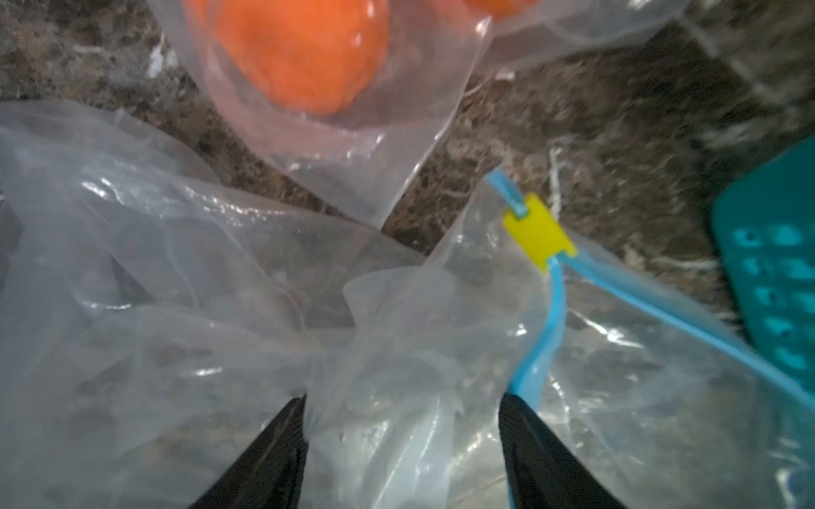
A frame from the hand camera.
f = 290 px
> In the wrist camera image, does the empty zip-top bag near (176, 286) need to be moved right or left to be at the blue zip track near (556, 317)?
right
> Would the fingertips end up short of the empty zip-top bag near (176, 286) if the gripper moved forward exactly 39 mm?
yes
